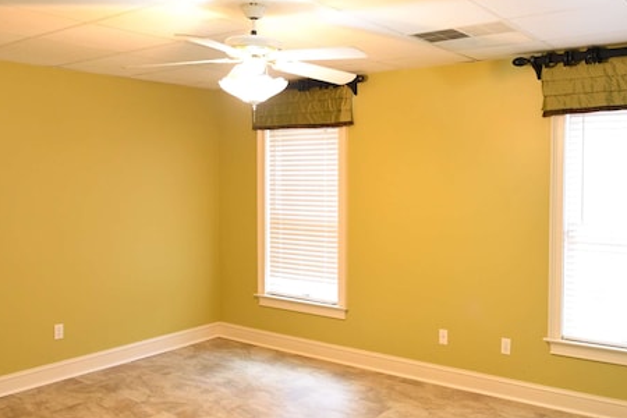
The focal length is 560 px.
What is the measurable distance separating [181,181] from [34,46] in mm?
1969

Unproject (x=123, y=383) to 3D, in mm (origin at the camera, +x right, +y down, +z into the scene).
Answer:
(-1497, 1385, 4635)

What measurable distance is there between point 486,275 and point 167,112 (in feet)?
10.8

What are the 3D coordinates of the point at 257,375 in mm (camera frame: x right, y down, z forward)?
(-457, 1374, 4722)

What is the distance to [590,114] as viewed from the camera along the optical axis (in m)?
3.63

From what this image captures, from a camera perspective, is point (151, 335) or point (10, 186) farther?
point (151, 335)

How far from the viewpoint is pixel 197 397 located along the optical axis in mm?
4297

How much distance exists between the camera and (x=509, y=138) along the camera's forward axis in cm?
399

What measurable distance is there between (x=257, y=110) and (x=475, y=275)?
8.66 feet

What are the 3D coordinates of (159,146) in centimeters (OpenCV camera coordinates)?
(-143, -59, 538)

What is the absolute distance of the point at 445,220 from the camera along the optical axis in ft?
14.3

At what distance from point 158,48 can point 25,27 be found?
776 mm

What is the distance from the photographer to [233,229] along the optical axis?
5848 millimetres

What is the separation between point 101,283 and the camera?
5.04 m

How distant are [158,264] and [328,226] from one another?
5.45ft

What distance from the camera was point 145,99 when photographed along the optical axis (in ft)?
17.2

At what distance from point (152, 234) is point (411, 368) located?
8.73 feet

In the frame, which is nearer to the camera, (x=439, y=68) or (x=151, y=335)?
(x=439, y=68)

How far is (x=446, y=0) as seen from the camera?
268 cm

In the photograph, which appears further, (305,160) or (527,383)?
(305,160)

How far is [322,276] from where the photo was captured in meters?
5.18
